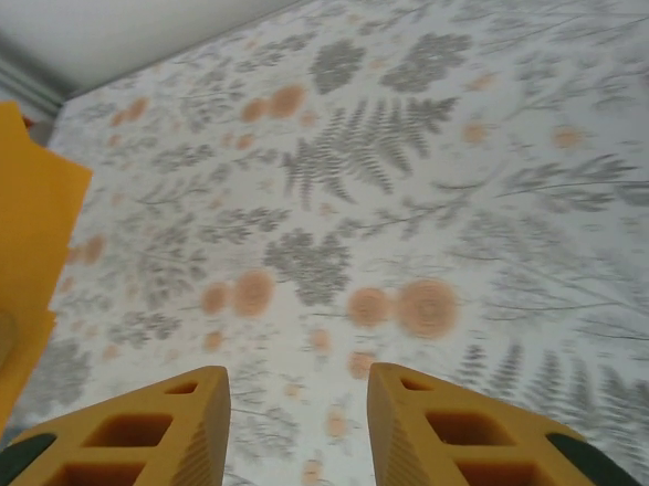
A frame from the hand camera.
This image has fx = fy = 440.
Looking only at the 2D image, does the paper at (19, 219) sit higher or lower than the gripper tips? Higher
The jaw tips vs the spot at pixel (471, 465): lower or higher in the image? Higher
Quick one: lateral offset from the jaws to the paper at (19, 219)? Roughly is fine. Left 7 in
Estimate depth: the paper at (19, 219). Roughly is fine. 10 in
